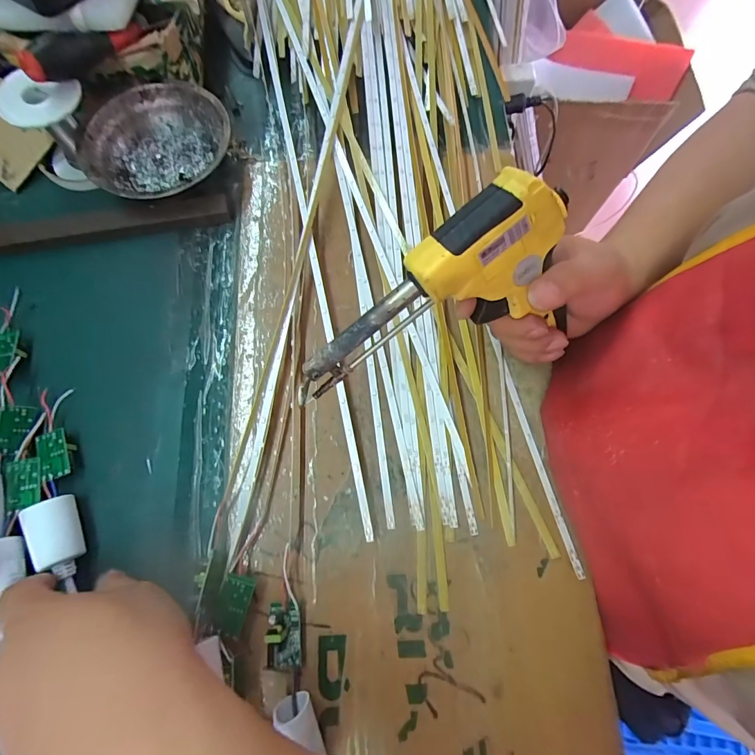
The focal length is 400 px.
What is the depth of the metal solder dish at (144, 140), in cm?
36.7
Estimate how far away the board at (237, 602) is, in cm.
27.1
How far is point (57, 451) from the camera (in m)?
0.30
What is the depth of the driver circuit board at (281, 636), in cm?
26.7
